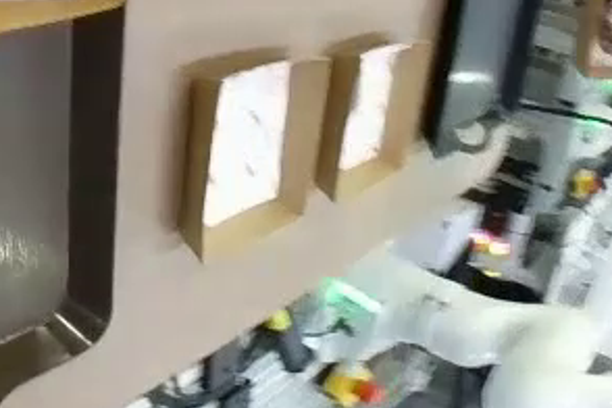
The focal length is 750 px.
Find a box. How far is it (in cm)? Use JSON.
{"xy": [213, 240], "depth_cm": 57.2}
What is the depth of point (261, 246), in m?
0.66
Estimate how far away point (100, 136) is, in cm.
43.0
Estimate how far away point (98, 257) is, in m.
0.47
